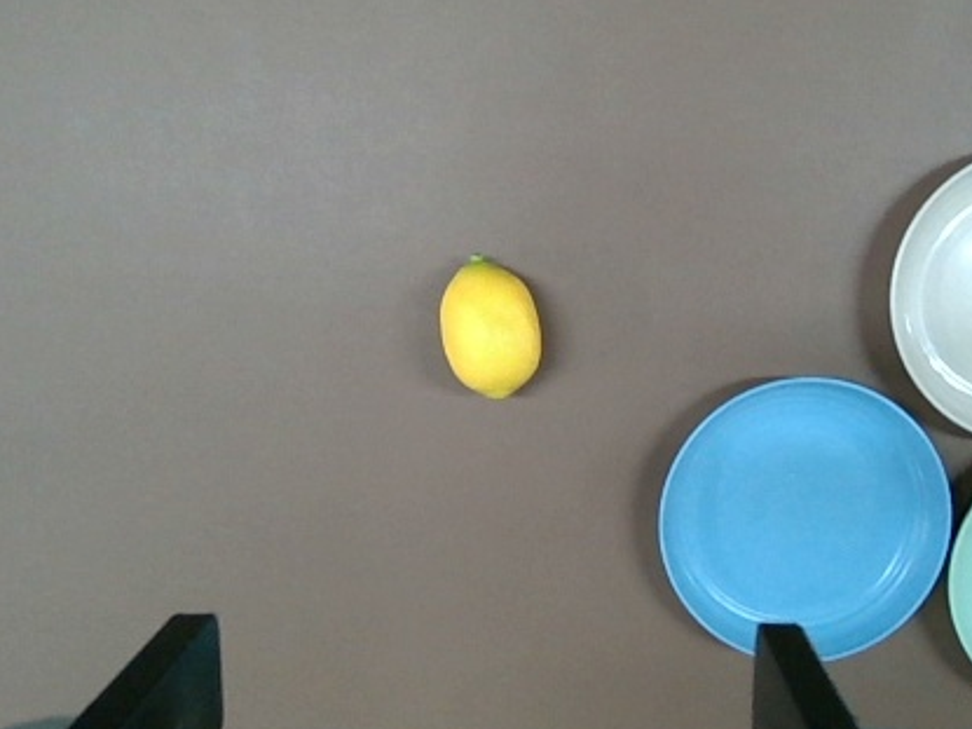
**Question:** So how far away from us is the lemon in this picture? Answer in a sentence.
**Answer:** From where the picture was taken, the lemon is about 0.561 m away.

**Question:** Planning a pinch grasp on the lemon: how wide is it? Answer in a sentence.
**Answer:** The real width of the lemon is roughly 0.062 m.

